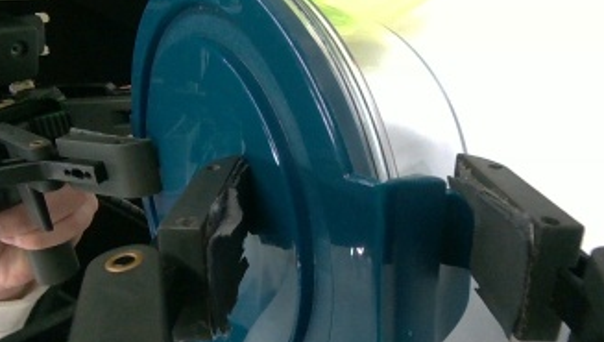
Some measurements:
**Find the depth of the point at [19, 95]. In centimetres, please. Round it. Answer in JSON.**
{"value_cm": 21}

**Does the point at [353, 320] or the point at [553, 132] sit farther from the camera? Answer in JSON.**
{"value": "point at [553, 132]"}

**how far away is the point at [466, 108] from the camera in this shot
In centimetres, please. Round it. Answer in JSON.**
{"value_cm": 18}

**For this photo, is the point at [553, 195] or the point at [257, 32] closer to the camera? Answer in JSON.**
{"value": "point at [257, 32]"}

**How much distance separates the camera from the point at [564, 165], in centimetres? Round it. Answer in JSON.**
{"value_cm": 14}

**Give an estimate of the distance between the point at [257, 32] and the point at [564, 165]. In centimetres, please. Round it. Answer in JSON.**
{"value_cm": 12}

